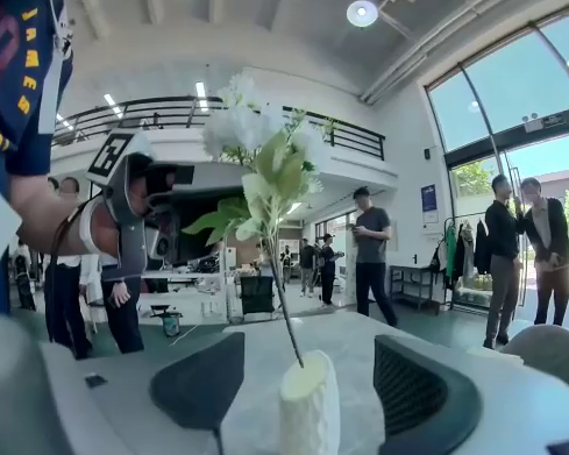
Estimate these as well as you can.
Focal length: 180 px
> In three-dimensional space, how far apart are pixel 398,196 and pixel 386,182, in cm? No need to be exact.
39
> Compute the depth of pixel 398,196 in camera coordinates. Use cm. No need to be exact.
315
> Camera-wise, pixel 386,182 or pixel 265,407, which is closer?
pixel 265,407
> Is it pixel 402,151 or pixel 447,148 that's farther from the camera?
pixel 402,151
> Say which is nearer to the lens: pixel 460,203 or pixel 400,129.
pixel 460,203
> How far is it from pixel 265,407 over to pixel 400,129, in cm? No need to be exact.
453
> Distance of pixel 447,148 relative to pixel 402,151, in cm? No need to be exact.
93
